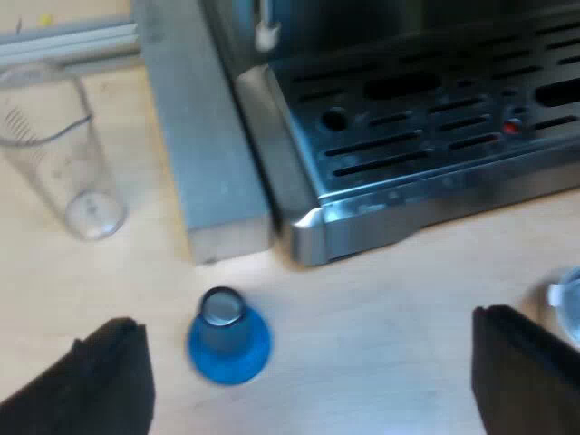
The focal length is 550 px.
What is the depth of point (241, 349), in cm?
30.9
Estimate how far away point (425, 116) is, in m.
0.358
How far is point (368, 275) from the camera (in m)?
0.364
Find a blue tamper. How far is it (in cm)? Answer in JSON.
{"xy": [228, 340], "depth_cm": 28.6}
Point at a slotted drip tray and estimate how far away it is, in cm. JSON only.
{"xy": [405, 111], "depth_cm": 36.0}
